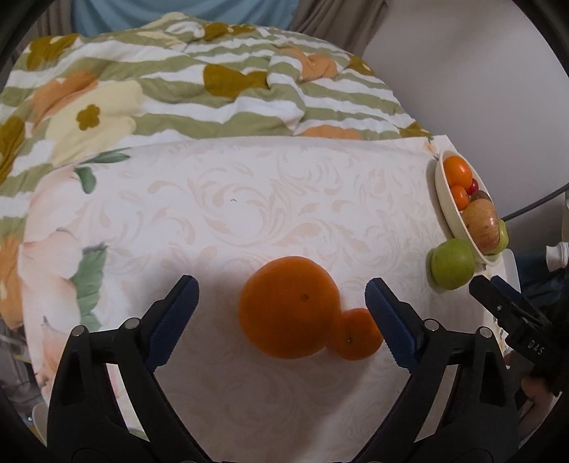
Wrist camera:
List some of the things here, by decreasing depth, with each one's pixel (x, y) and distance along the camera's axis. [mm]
1. large orange fruit: [457, 171], 233 mm
2. white bowl: [452, 216], 209 mm
3. green apple: [453, 263], 160 mm
4. large orange fruit: [355, 335], 116 mm
5. large orange fruit: [289, 308], 97 mm

